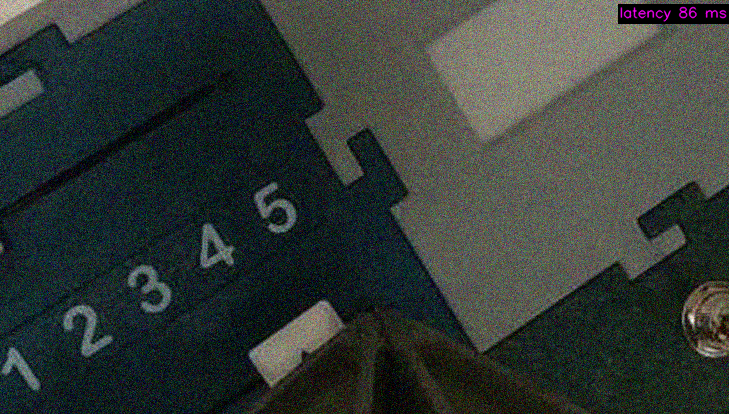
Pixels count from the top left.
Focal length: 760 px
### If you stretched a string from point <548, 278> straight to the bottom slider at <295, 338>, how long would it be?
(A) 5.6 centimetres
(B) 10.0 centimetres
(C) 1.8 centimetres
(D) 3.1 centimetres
(A) 5.6 centimetres

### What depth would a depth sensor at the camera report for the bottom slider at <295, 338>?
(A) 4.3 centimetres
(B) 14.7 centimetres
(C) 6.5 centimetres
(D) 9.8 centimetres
(B) 14.7 centimetres

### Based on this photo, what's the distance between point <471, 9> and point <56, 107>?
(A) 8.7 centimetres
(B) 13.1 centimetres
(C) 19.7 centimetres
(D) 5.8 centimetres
(A) 8.7 centimetres

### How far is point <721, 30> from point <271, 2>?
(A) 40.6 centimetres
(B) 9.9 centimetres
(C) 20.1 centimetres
(B) 9.9 centimetres

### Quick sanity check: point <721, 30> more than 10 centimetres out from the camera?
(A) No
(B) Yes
(B) Yes

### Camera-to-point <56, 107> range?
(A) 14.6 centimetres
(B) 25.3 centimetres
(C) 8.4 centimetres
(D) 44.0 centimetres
(A) 14.6 centimetres

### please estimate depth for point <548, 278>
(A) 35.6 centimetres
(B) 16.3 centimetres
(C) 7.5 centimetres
(B) 16.3 centimetres

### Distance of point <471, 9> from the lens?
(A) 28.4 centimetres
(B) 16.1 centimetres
(B) 16.1 centimetres

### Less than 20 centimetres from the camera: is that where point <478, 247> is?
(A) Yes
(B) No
(A) Yes

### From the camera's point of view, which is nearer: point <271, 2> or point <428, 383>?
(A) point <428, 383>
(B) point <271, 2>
(A) point <428, 383>

